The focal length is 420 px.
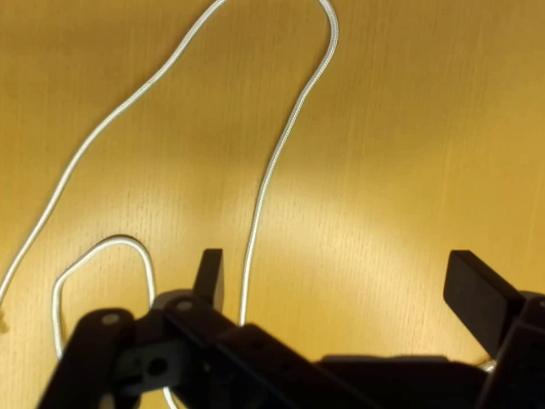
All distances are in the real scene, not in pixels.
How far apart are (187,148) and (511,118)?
324 millimetres

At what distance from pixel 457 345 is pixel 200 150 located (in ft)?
1.13

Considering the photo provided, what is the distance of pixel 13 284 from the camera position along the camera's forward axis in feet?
1.25

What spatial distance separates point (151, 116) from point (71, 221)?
12.3 cm

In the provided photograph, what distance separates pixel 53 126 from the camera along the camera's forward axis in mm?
367

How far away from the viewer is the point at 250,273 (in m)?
0.42

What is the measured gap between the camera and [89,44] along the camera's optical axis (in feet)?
1.19

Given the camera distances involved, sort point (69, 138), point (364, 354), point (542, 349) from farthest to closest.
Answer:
point (364, 354) → point (69, 138) → point (542, 349)

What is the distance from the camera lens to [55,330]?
38.7 cm

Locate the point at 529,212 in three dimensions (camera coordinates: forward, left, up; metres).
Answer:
(0.447, -0.269, -0.009)

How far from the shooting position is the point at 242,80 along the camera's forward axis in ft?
1.27

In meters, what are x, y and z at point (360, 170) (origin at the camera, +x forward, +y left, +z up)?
(0.416, -0.087, 0.033)

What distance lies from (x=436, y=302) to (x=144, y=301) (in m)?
0.30

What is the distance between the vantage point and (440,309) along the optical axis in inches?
17.71

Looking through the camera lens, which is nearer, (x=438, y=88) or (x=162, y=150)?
(x=162, y=150)

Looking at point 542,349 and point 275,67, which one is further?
point 275,67

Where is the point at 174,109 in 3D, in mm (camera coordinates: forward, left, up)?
(381, 91, 88)

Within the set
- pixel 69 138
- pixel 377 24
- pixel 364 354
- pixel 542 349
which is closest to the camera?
pixel 542 349

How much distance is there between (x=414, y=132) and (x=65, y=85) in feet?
1.08

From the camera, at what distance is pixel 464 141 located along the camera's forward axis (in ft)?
1.40

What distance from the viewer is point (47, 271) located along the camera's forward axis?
384mm

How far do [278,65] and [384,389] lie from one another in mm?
347

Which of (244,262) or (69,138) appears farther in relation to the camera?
(244,262)
